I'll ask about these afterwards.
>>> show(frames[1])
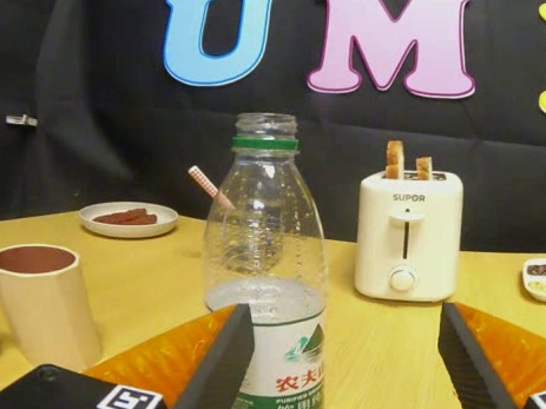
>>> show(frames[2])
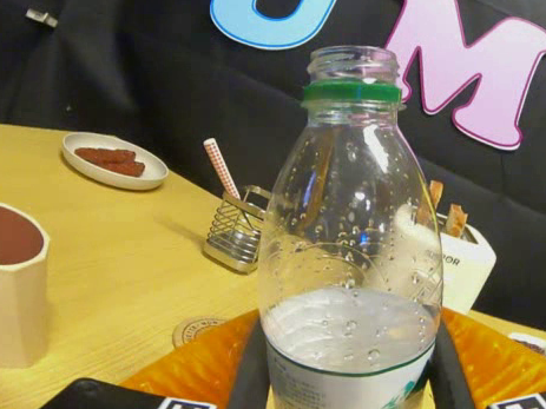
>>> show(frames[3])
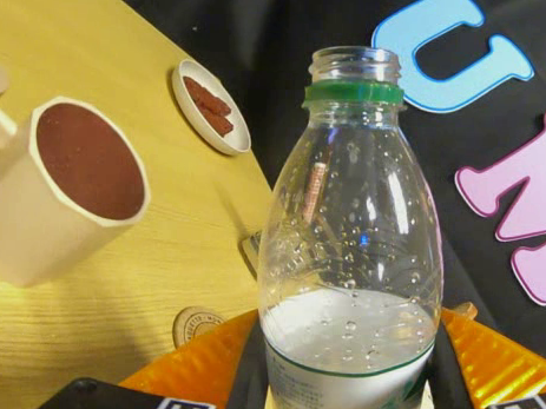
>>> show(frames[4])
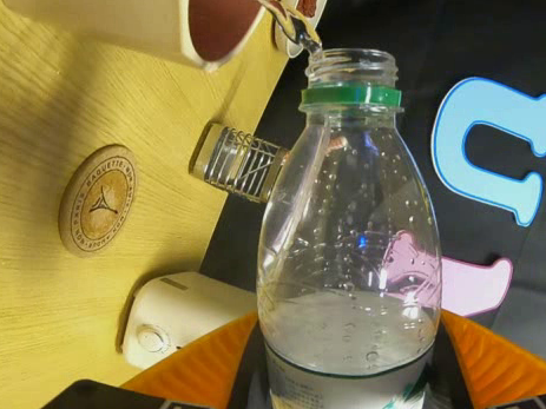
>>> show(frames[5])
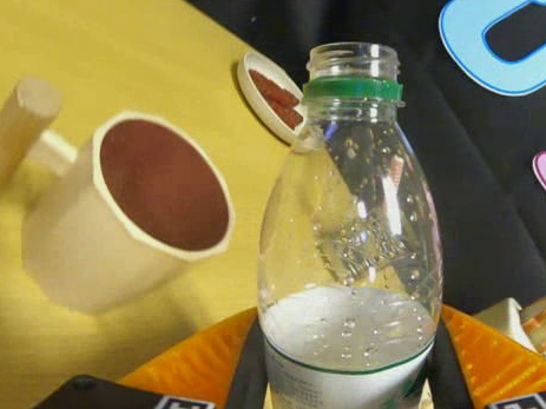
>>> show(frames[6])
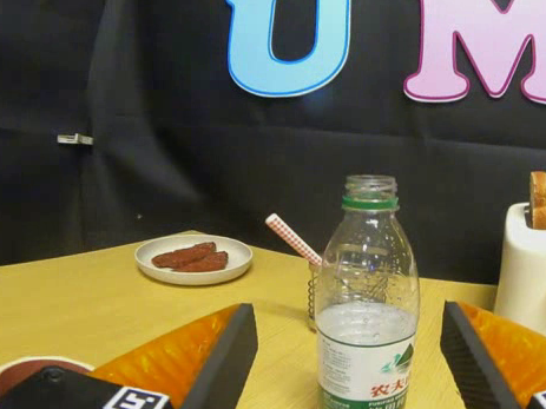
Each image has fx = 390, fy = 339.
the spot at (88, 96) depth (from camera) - 112.9 cm
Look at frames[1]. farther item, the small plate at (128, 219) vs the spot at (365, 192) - The small plate at (128, 219)
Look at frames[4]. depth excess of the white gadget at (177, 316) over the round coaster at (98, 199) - 10.0 cm
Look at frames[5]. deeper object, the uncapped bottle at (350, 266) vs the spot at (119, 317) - The spot at (119, 317)
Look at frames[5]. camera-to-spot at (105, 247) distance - 14.3 cm
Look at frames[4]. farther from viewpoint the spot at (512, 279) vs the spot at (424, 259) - The spot at (512, 279)
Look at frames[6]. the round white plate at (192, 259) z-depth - 63.2 cm
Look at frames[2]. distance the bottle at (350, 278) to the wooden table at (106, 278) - 34.2 cm
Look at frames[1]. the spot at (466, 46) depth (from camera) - 65.4 cm
